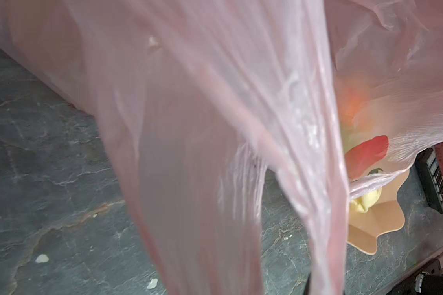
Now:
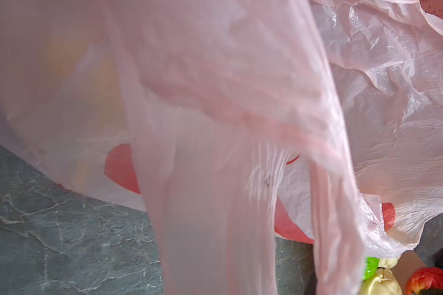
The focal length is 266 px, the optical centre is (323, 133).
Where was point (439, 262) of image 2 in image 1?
[419, 161]
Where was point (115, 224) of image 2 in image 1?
[79, 122]
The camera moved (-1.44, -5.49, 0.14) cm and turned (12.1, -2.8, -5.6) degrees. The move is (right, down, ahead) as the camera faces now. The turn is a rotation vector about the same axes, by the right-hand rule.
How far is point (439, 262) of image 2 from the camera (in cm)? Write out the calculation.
Same point in image 1: (419, 161)
Lens distortion: small, but non-square pixels can throw off triangulation
Depth by eye ≈ 60.8 cm
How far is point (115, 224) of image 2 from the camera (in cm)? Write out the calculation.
Same point in image 1: (79, 122)
Lens distortion: small, but non-square pixels can throw off triangulation
Depth by eye ≈ 23.6 cm
